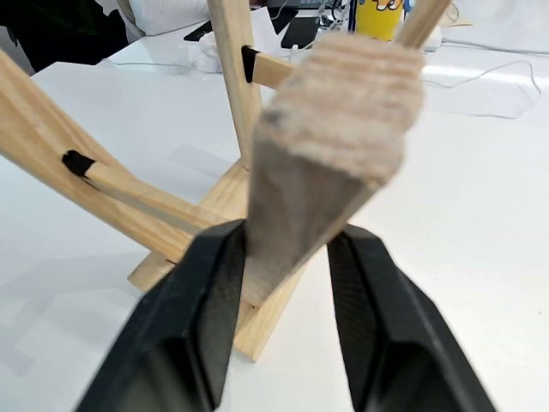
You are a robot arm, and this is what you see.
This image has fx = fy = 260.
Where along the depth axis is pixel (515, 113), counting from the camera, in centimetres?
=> roughly 35.9cm
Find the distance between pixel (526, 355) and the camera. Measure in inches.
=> roughly 7.7in
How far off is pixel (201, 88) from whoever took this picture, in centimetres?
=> roughly 47.1cm
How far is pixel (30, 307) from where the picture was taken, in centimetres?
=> roughly 25.2cm
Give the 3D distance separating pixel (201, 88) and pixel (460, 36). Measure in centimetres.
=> roughly 51.2cm
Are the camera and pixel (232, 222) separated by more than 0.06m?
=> yes
